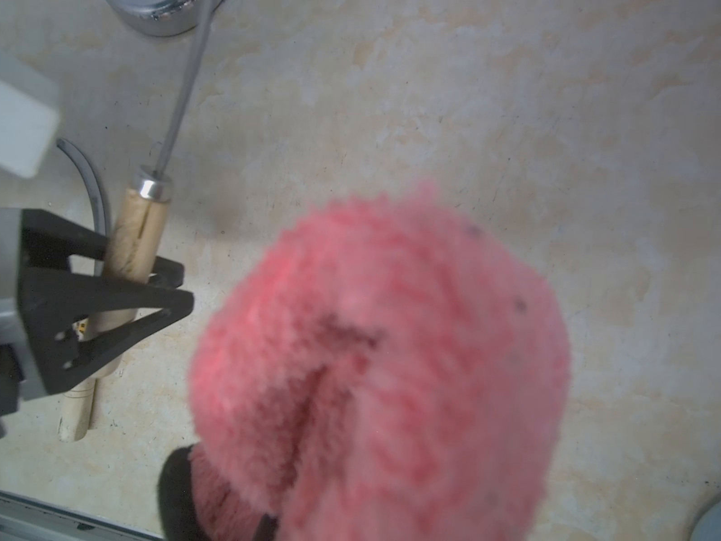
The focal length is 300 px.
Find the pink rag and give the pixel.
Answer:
(390,350)

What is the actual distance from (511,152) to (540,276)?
0.09 meters

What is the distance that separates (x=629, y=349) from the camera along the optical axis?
0.759ft

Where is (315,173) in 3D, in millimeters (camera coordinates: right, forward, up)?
(-39, 256, 75)

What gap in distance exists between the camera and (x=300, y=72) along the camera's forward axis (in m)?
0.26

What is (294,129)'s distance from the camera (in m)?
0.26

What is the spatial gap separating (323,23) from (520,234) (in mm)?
222

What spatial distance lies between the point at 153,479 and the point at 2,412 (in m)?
0.23

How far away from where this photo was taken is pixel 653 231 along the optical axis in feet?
0.76

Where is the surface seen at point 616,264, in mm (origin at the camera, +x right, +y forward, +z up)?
(175, 233, 3)

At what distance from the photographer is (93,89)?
0.923 ft

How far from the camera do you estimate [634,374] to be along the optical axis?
231mm

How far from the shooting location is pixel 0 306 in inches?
3.90

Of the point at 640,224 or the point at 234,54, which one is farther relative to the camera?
the point at 234,54

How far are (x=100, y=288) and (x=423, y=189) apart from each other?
21.6cm

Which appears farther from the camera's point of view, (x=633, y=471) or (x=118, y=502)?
(x=118, y=502)

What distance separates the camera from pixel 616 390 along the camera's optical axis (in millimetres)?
232

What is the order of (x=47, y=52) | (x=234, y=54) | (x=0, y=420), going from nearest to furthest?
(x=0, y=420)
(x=234, y=54)
(x=47, y=52)
